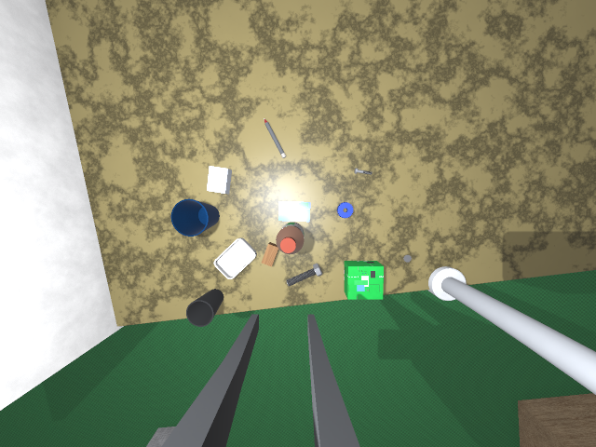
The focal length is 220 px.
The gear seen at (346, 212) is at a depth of 570 millimeters.
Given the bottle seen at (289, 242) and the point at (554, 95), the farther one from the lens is the point at (554, 95).
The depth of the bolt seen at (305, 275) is 580 millimeters.
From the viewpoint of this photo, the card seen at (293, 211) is 586 millimeters away.
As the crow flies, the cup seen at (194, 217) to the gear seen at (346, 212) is 406 millimeters.
